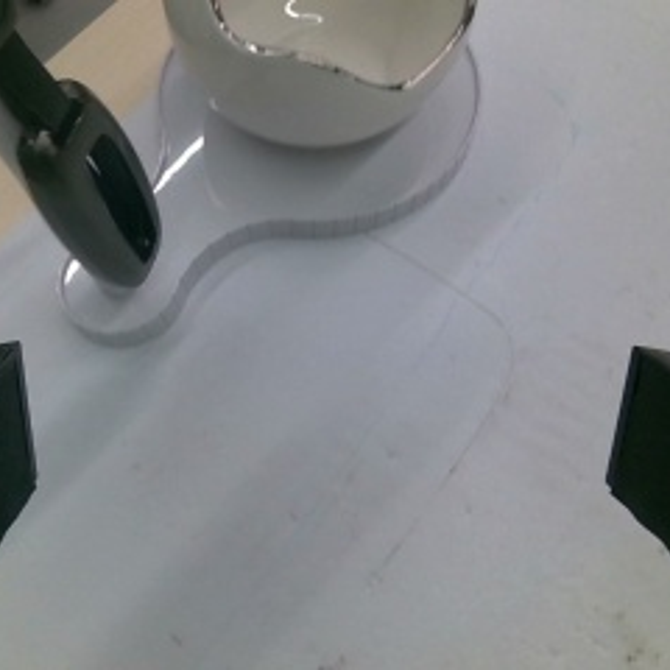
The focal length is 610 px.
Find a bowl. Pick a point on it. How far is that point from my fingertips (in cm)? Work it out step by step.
Where the fingertips would meet: at (314, 369), depth ~ 11.2 cm
Bowl: at (319, 71), depth ~ 22.2 cm
Ahead = object depth - fingertip depth = 22.2 - 11.2 = 11.0 cm
Right of the fingertips ~ 1.2 cm
Down from the fingertips ~ -10.3 cm
Total distance = sqrt(ahead**2 + right**2 + down**2) = sqrt(11.0**2 + 1.2**2 + (-10.3)**2) = 15.1 cm
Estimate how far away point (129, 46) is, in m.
0.368
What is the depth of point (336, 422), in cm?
26.3
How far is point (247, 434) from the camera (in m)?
0.263
